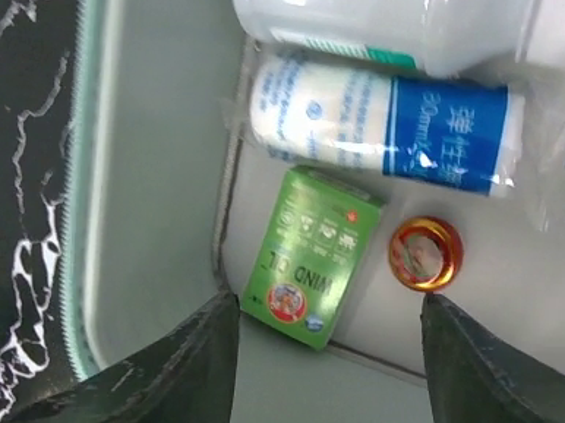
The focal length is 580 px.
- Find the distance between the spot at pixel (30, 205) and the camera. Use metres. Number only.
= 0.281
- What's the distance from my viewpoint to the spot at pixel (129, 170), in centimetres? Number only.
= 16.4
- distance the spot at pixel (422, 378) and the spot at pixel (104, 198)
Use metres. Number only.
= 0.129
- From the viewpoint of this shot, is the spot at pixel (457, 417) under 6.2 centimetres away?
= No.
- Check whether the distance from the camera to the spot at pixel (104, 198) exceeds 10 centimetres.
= Yes.
